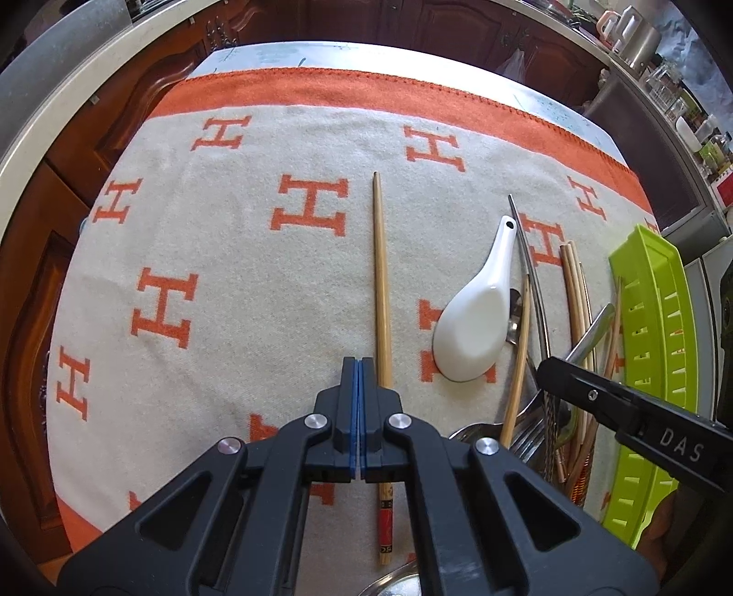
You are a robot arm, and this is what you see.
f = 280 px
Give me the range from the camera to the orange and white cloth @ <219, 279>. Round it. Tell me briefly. Estimated at 0.15 m.
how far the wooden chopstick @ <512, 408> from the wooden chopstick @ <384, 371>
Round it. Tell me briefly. Roughly 0.08 m in a straight line.
